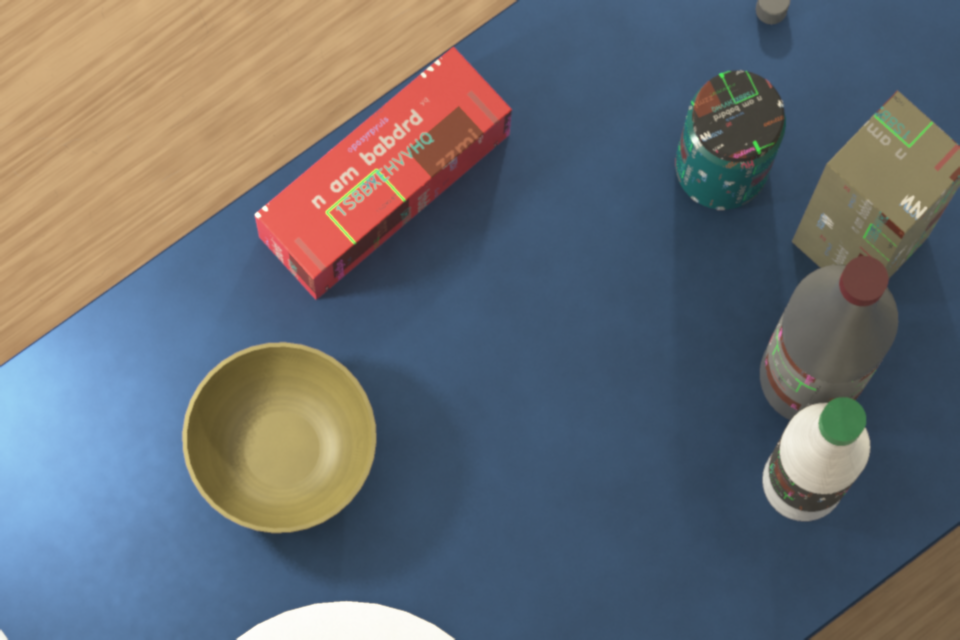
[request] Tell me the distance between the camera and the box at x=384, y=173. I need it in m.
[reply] 2.37
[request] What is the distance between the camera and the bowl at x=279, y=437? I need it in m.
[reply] 2.39
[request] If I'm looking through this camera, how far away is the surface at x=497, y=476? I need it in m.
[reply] 2.39
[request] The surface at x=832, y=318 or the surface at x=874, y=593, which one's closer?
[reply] surface at x=832, y=318
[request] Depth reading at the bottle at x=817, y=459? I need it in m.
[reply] 2.22
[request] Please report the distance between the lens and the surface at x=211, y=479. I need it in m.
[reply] 2.36
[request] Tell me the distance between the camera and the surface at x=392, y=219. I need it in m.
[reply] 2.38
